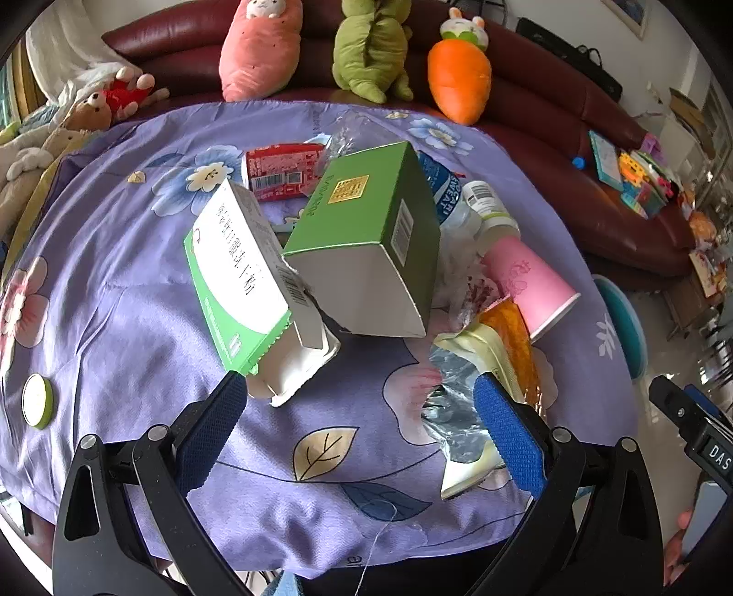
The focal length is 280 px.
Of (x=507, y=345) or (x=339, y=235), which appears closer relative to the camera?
(x=339, y=235)

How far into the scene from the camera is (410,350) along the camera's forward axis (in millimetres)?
220

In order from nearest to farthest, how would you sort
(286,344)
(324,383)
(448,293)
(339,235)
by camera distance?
(339,235) < (286,344) < (324,383) < (448,293)

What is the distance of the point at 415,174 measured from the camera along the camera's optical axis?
0.568 feet

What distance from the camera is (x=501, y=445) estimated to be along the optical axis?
0.08 meters

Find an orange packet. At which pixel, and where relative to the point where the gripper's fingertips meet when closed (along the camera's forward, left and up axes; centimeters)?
(509, 339), offset (6.0, -11.4, 0.4)

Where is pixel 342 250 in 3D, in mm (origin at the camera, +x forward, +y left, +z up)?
(140, 8, 24)

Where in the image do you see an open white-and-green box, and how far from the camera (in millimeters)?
(242, 284), 162 millimeters

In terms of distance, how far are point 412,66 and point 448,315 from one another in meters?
0.94

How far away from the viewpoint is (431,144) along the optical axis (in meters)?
0.44

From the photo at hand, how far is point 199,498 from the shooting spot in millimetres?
132

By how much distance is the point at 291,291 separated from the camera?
15.3cm

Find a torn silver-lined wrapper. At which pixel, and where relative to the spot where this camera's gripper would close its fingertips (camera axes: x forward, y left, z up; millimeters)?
[458, 412], offset (42, -68, -43)

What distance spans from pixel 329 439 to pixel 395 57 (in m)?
0.93

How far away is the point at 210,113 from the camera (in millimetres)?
411

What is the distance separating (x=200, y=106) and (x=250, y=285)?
0.53 metres

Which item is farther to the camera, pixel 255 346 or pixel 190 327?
pixel 190 327

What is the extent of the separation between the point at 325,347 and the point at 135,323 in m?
0.18

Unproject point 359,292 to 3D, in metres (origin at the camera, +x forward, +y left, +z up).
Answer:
(0.165, -0.001, 0.004)

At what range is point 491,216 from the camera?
0.858 feet
